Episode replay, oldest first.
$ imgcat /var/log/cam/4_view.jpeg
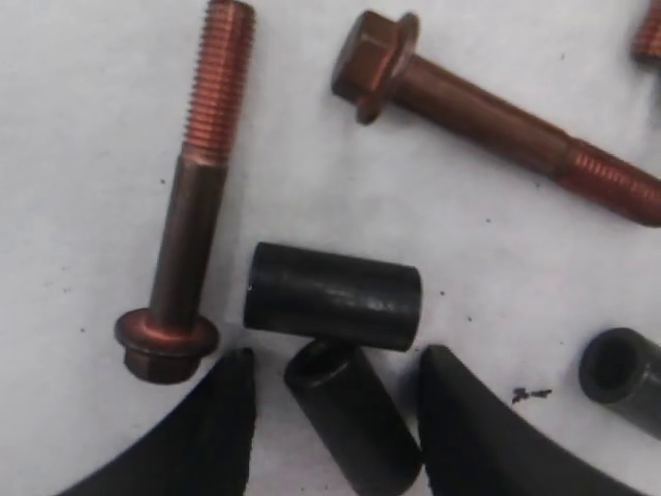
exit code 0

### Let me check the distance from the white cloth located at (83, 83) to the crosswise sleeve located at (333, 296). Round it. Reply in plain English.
Estimated: 6 centimeters.

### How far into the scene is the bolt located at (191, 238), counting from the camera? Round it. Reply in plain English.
I'd say 10 centimeters.

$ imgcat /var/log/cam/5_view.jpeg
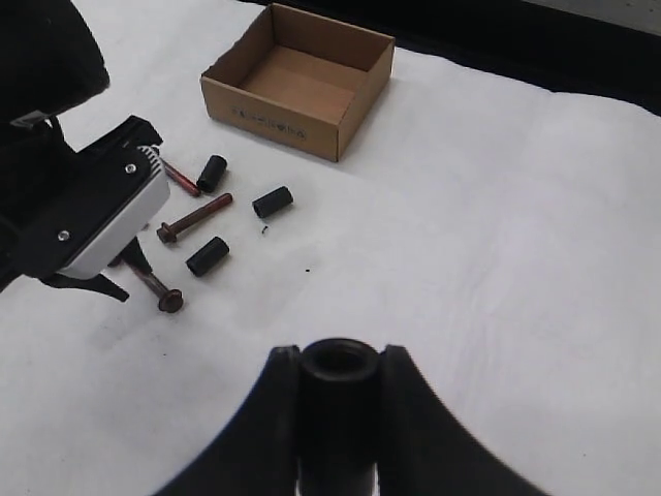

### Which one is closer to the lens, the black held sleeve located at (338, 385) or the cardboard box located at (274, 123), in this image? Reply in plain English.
Looks like the black held sleeve.

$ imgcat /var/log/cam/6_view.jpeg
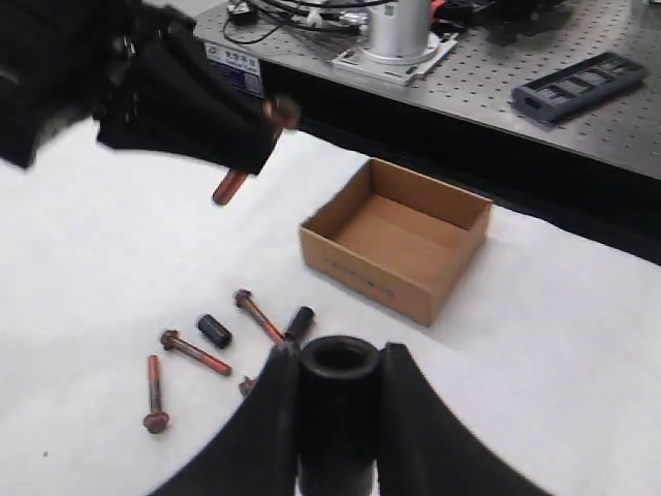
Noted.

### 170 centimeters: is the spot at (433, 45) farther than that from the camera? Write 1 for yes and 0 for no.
0

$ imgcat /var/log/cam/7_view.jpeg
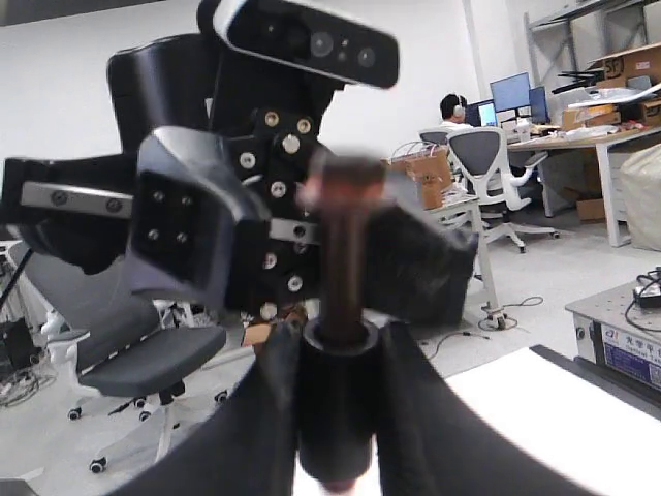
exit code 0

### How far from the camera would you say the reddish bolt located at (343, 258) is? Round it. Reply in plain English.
Its depth is about 10 centimeters.

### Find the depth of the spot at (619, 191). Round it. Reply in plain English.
I'd say 327 centimeters.

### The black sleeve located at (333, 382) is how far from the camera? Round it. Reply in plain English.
About 10 centimeters.

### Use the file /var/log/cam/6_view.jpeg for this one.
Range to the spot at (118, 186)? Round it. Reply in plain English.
Approximately 59 centimeters.

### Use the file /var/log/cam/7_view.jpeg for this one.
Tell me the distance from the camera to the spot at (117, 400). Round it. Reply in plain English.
262 centimeters, roughly.

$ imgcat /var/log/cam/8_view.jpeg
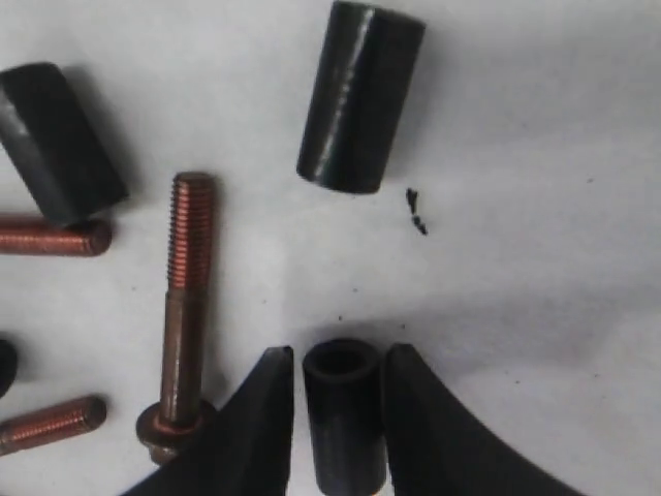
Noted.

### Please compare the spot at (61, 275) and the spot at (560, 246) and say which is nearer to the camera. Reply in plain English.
I'd say the spot at (560, 246).

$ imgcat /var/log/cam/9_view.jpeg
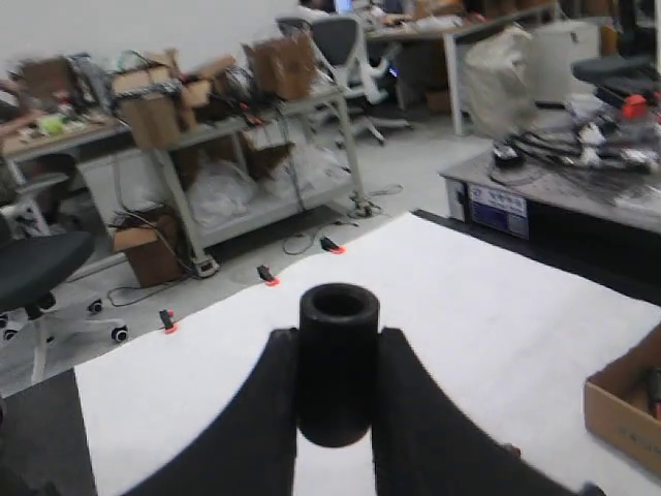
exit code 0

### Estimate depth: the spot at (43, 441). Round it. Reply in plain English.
Somewhere near 57 centimeters.

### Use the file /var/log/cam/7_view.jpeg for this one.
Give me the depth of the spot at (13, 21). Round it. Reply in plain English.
Its depth is about 338 centimeters.

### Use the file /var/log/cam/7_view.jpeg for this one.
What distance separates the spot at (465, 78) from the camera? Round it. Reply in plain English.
Around 418 centimeters.

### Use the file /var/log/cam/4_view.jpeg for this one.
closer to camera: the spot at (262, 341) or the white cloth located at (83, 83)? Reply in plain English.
The white cloth located at (83, 83) is closest.

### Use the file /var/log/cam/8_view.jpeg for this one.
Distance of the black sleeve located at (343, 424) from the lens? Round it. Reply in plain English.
It's about 11 centimeters away.

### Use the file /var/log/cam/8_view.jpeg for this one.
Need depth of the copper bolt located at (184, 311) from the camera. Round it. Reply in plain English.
About 12 centimeters.

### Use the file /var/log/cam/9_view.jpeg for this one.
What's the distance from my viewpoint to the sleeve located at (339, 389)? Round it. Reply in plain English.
Approximately 11 centimeters.

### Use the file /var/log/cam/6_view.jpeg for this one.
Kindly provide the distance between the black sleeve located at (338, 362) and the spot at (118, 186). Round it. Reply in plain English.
About 54 centimeters apart.

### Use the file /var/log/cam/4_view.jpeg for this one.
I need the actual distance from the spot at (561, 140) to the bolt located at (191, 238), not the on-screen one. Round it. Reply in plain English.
Roughly 7 centimeters.

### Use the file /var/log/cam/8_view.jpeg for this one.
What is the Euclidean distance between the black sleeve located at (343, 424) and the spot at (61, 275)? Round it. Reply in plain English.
Close to 8 centimeters.

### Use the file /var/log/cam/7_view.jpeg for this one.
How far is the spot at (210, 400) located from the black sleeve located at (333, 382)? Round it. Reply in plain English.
The distance is about 255 centimeters.

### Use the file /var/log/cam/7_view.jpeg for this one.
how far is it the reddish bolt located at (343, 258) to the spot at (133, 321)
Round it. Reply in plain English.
About 232 centimeters, straight-line.

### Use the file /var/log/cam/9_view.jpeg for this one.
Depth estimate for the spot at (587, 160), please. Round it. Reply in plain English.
It's roughly 77 centimeters from the lens.

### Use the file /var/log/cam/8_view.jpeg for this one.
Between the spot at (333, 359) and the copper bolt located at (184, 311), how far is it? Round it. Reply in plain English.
Somewhere around 4 centimeters.

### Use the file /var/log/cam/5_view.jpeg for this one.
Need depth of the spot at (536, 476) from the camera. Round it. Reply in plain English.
34 centimeters, roughly.

